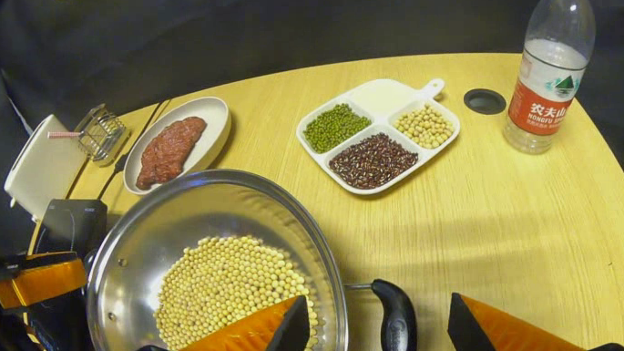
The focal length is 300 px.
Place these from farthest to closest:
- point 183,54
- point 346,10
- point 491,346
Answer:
point 183,54
point 346,10
point 491,346

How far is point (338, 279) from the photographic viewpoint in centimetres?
15.9

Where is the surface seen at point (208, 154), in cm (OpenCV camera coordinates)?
(-13.7, -3.1, 36.5)

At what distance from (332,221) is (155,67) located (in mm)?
556

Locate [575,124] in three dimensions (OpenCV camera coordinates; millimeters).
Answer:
(312, -76, 242)

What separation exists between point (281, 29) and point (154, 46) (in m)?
0.29

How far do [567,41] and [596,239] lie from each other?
201 millimetres

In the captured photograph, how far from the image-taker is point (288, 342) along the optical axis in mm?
107

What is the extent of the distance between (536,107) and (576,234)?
0.461ft

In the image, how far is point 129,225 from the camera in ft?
0.86

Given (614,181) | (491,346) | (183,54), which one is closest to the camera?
(491,346)

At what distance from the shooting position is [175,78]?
55.8cm

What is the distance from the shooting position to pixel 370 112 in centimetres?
33.1

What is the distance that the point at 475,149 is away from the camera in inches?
10.67

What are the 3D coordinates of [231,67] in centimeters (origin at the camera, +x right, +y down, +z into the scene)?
(-16.7, -23.4, 52.5)

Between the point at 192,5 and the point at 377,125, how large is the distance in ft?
1.41

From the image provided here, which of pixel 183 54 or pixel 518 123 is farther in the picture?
pixel 183 54

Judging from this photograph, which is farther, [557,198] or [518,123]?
[518,123]

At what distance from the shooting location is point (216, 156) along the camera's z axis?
38.1 centimetres

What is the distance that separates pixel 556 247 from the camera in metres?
0.17

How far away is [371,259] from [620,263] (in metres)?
0.24

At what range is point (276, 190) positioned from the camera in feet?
0.72

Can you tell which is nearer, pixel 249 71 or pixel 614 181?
pixel 614 181
